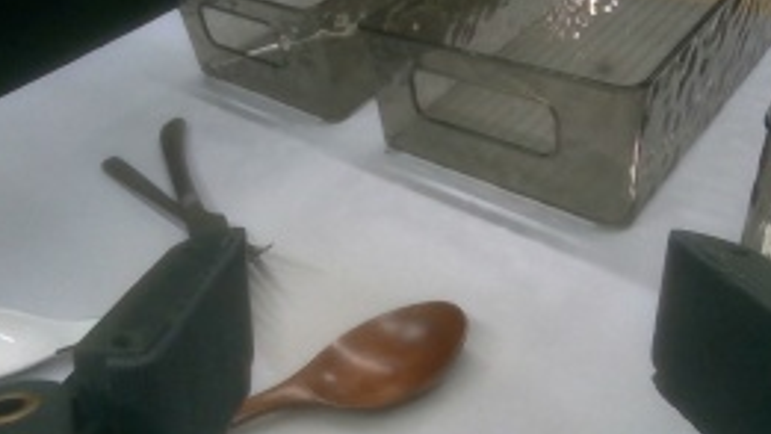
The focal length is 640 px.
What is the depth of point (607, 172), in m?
0.281
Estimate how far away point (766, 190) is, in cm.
23.1
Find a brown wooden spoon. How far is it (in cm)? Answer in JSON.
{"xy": [388, 358], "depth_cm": 24.3}
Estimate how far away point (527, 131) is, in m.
0.307
